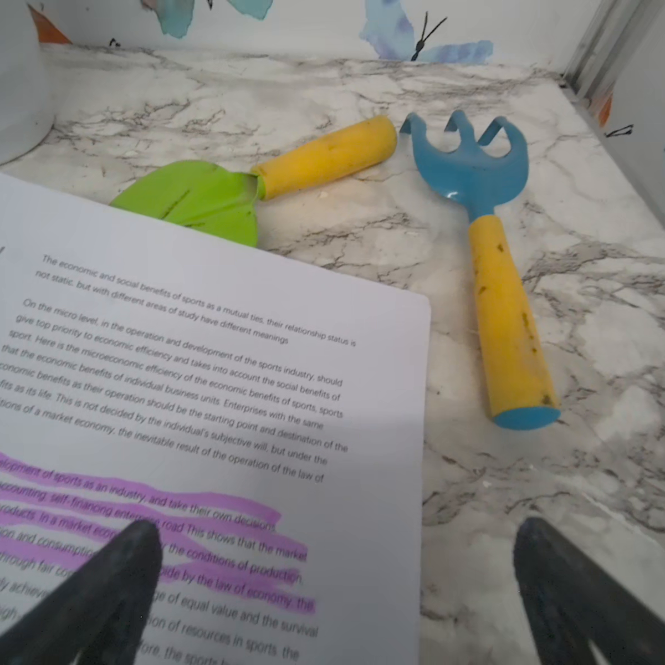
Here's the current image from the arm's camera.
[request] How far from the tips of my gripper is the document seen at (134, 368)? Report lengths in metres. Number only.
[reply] 0.111
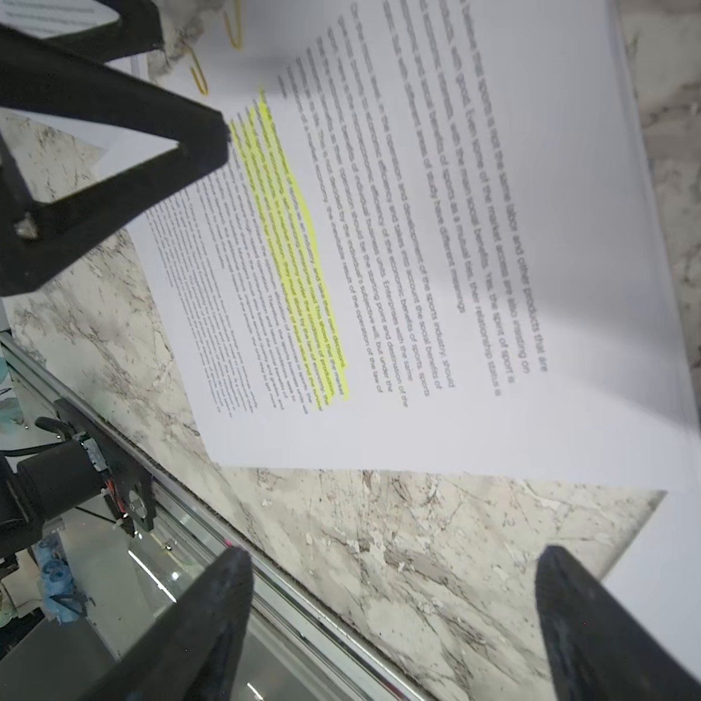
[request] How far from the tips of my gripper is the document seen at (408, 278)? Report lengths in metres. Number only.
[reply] 0.102
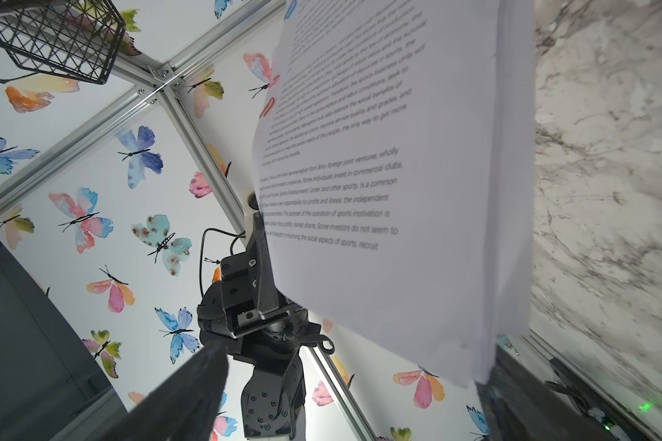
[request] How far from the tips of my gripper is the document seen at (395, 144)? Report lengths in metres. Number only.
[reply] 0.074
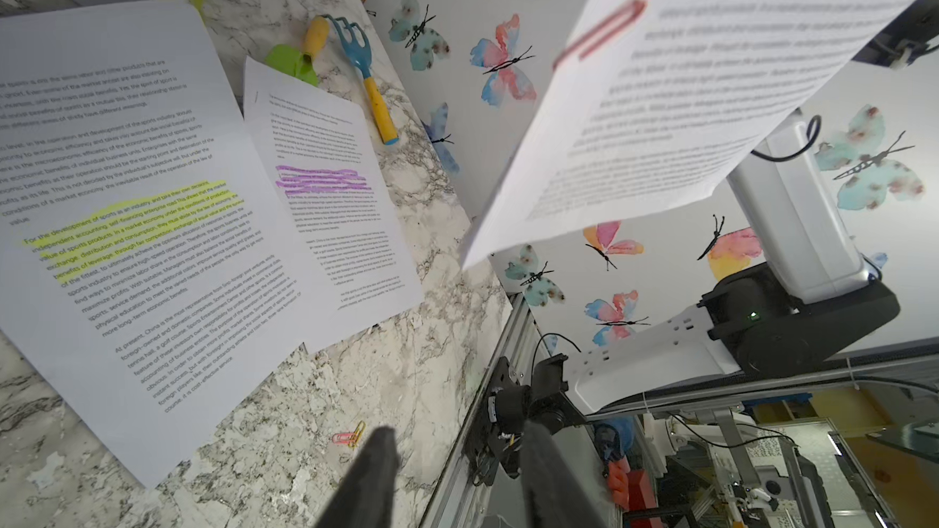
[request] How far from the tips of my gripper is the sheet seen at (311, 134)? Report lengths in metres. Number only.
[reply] 0.443
